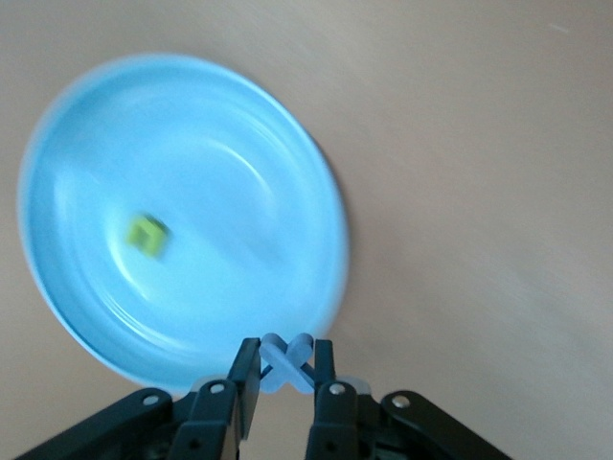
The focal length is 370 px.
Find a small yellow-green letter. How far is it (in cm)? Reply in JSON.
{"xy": [148, 236], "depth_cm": 23.3}
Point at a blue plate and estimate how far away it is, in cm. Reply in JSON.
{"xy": [239, 125], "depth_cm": 20.9}
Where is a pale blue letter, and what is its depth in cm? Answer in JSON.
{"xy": [285, 362], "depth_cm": 14.6}
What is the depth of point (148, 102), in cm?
21.1
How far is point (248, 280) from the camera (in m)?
0.23
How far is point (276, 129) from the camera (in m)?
0.20
